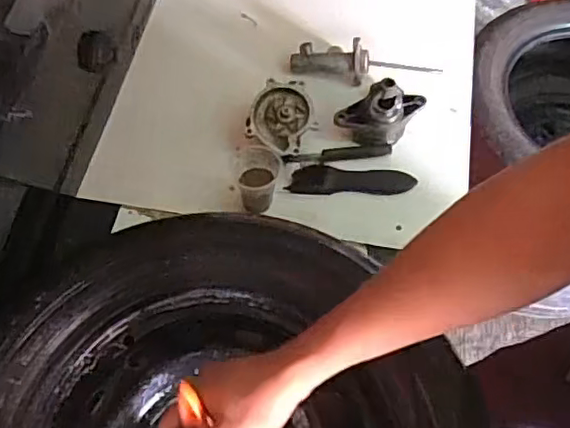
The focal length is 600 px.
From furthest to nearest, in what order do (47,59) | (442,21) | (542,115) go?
(542,115), (442,21), (47,59)

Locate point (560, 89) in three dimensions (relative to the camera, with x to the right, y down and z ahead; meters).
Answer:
(0.648, -0.293, 1.413)

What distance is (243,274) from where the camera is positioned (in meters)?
0.64

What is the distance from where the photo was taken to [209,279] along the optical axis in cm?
63.5

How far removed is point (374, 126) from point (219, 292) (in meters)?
0.38

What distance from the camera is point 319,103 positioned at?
99.0 centimetres

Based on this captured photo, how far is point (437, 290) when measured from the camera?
1.458ft

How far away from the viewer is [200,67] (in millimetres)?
958

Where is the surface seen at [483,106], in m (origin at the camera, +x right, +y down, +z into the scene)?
(0.377, -0.204, 1.141)

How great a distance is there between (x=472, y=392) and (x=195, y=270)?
37.3 centimetres

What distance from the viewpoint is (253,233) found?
0.65 metres

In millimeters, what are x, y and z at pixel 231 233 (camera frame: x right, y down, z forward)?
(-58, 21, 649)

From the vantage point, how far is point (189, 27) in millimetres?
973

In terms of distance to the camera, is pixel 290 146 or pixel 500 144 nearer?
pixel 290 146

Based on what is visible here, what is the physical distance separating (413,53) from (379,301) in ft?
1.97

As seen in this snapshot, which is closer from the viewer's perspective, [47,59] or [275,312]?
[275,312]

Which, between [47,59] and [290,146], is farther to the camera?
[290,146]

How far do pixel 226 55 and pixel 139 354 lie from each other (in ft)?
1.73

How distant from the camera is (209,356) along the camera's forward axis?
2.070ft

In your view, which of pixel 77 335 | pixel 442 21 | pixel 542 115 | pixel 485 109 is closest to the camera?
pixel 77 335

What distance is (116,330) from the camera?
65.1cm

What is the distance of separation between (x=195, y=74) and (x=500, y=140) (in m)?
0.56

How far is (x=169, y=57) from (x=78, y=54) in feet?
0.55
